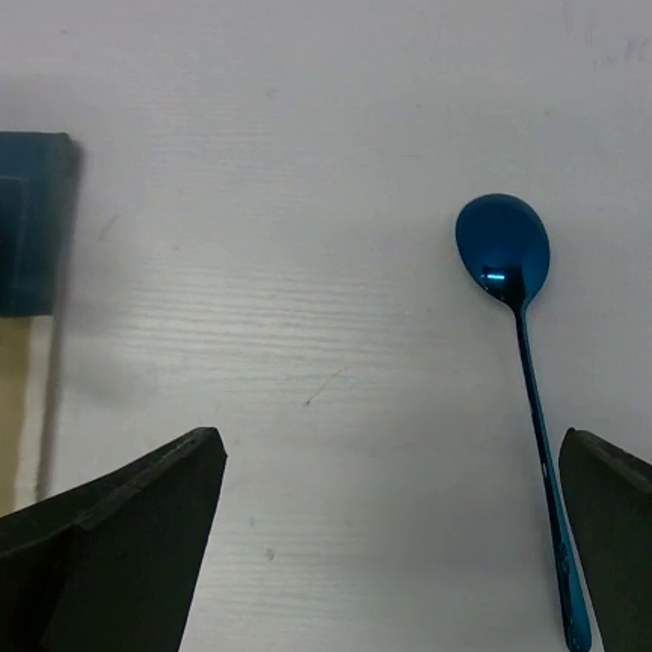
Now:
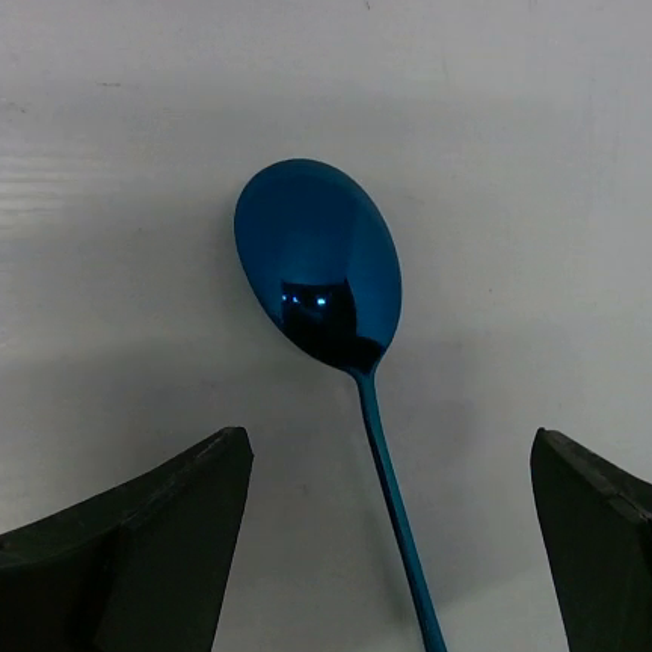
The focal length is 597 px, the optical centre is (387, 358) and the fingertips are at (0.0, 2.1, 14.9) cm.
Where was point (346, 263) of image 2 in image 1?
[521, 258]
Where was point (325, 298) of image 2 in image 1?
[505, 275]
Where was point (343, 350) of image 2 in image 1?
[510, 300]
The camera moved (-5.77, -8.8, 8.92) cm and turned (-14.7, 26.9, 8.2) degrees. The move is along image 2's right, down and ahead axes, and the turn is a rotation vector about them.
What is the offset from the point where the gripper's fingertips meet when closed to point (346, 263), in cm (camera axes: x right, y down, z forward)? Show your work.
In image 1: (521, 258)
Lens distortion: small
Without the rotation = (521, 258) rotated by (14.7, -26.9, -8.2) degrees = (204, 86)
Disparity in y = 86 − 263 = -177 px
Pixels from centre = 86 − 358 = -272 px
Depth = (focal length × move down − pixels from centre × move ahead) ÷ disparity = (597 × (-8.8) − (-272) × 8.92) ÷ (-177) = (-5253.6 − (-2426.24)) ÷ (-177) = -2827.36 ÷ (-177) = 16.0 cm
Right of the camera = (x − centre x) × depth ÷ focal length = (346 − 387) × 16.0 ÷ 597 = -1.1 cm
Down from the camera = (y − centre y) × depth ÷ focal length = (263 − 358) × 16.0 ÷ 597 = -2.5 cm
Offset = (right, down, depth) − fingertips = (-1.1, -2.5, 16.0) − (0.0, 2.1, 14.9) = (-1.1, -4.6, 1.1) cm
Between the fingers? no
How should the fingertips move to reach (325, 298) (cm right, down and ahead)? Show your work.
In image 1: (505, 275)
Lens distortion: small
Without the rotation = (505, 275) rotated by (14.7, -26.9, -8.2) degrees = (189, 106)
Disparity in y = 106 − 298 = -192 px
Pixels from centre = 106 − 358 = -252 px
Depth = (focal length × move down − pixels from centre × move ahead) ÷ disparity = (597 × (-8.8) − (-252) × 8.92) ÷ (-192) = (-5253.6 − (-2247.84)) ÷ (-192) = -3005.76 ÷ (-192) = 15.7 cm
Right of the camera = (x − centre x) × depth ÷ focal length = (325 − 387) × 15.7 ÷ 597 = -1.6 cm
Down from the camera = (y − centre y) × depth ÷ focal length = (298 − 358) × 15.7 ÷ 597 = -1.6 cm
Offset = (right, down, depth) − fingertips = (-1.6, -1.6, 15.7) − (0.0, 2.1, 14.9) = (-1.6, -3.7, 0.8) cm
Between the fingers? no
